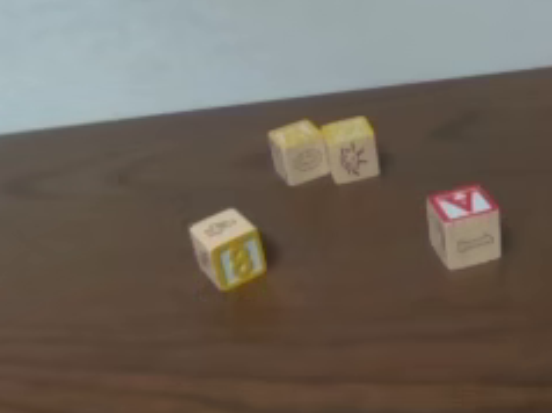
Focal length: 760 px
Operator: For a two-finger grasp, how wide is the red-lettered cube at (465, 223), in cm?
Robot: 3.4 cm.
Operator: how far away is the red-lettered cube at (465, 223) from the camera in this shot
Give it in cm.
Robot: 37.4 cm.
